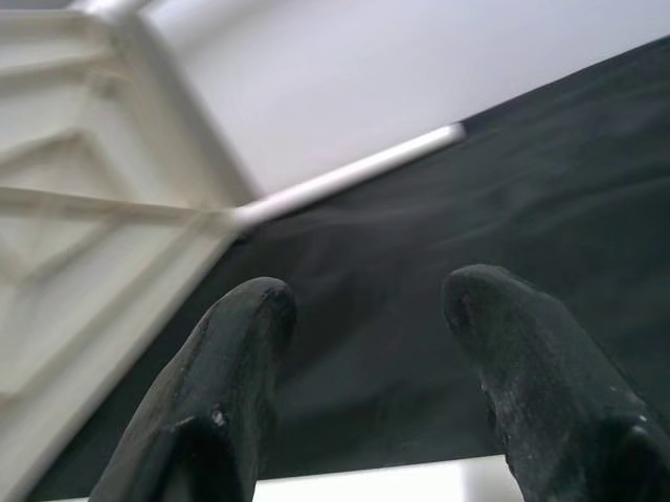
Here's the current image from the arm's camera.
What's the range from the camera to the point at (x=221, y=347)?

About 6.7 cm

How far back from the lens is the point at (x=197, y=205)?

About 63.0 cm

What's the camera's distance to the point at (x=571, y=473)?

About 5.9 cm

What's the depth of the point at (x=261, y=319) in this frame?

About 7.8 cm

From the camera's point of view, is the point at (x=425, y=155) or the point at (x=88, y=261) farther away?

The point at (x=425, y=155)

